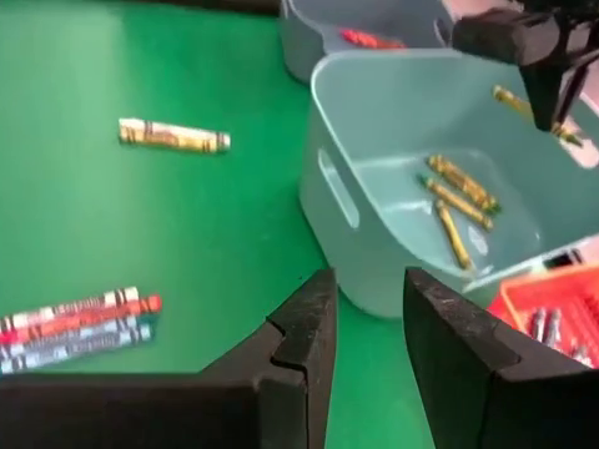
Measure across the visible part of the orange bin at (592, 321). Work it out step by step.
Real size ~ 8.7 cm
Edge pixels: (592, 265), (592, 361)
Size in pixels = 361 - 265 = 96 px
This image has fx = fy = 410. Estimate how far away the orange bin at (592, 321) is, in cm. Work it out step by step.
Depth = focal length * real size / size in pixels = 410 * 8.7 / 96 = 37.2 cm
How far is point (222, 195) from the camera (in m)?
0.343
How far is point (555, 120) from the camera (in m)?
0.319
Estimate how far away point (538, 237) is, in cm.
41.6
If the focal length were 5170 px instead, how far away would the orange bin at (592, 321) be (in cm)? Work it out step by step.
Depth = focal length * real size / size in pixels = 5170 * 8.7 / 96 = 468.5 cm
